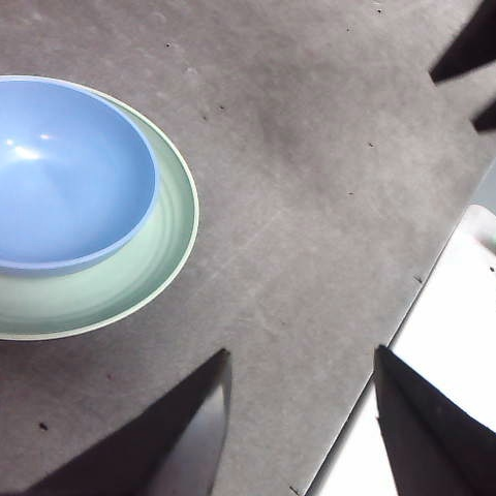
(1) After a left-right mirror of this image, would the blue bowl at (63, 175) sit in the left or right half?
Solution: right
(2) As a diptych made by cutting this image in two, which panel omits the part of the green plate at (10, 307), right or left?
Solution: right
